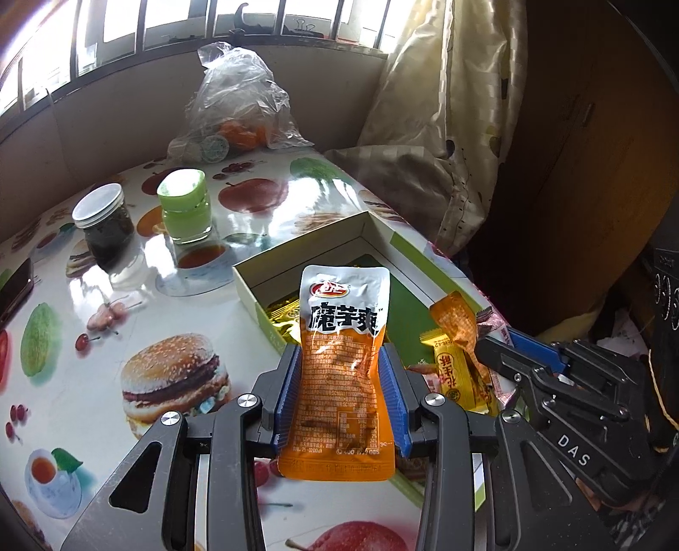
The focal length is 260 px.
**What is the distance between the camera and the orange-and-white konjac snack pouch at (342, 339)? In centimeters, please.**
13.2

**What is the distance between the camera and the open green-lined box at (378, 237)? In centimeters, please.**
26.1

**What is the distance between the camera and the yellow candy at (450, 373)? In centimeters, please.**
17.3

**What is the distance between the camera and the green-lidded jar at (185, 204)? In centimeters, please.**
20.5

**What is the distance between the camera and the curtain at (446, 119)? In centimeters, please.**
43.5

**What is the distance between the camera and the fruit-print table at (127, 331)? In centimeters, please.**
16.8

